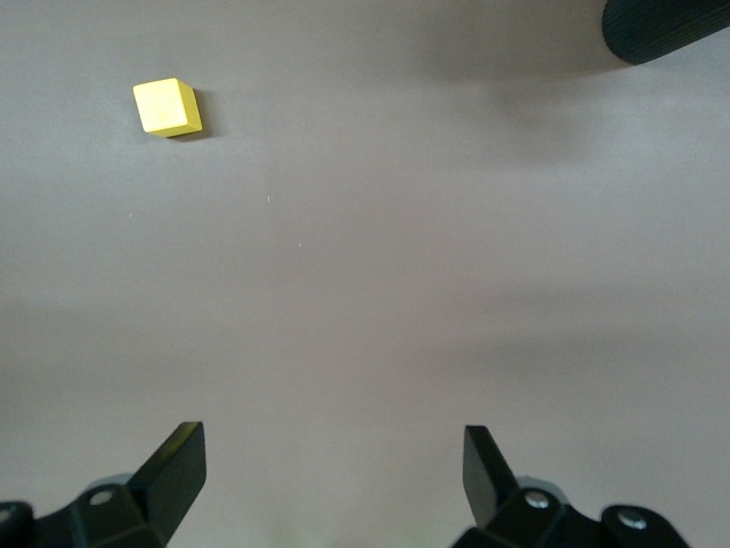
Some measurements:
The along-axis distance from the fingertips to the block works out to 0.335 m.
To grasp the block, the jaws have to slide left.
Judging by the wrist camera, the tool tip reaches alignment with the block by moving up.
